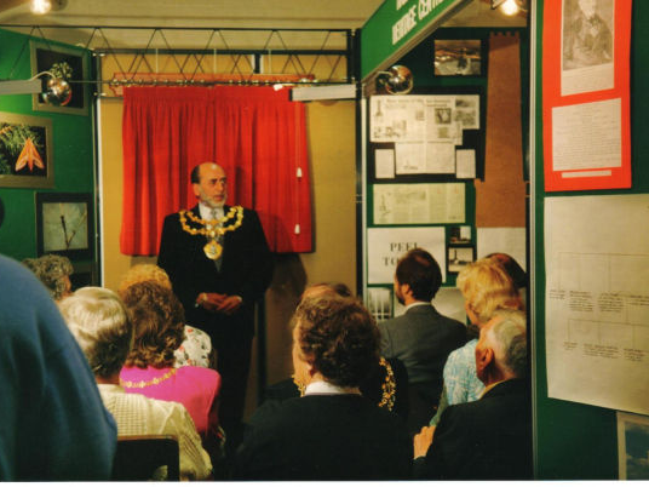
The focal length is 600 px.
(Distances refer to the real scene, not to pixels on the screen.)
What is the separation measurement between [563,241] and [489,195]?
2.13m

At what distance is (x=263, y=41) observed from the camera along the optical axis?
11.7ft

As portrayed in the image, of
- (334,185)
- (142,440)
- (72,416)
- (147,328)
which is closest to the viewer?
(72,416)

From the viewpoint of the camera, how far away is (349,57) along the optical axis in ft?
11.1

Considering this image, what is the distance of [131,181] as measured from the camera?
353cm

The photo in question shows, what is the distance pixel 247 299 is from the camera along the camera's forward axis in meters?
3.52

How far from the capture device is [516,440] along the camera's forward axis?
1.48 m

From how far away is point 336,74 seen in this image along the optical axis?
379cm

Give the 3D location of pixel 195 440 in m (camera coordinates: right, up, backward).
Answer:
(-0.33, -0.50, -1.51)

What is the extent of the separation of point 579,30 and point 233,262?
2.58 m

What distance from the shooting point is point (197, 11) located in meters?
3.10

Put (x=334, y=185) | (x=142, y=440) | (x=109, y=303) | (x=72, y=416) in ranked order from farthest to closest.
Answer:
(x=334, y=185) → (x=109, y=303) → (x=142, y=440) → (x=72, y=416)

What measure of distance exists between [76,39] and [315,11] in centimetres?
135

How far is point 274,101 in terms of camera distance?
370cm

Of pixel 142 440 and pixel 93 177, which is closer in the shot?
pixel 142 440

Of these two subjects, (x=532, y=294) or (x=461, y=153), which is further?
(x=461, y=153)

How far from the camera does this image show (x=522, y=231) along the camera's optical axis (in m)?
3.45

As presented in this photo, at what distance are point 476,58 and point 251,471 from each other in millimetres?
2751

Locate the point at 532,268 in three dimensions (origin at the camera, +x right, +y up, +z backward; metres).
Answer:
(0.49, -0.06, -1.41)

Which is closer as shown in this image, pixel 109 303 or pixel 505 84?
pixel 109 303

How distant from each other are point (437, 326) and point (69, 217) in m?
2.16

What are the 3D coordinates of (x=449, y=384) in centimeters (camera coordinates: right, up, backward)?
(41, -46, -197)

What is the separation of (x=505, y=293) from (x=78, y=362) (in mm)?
1577
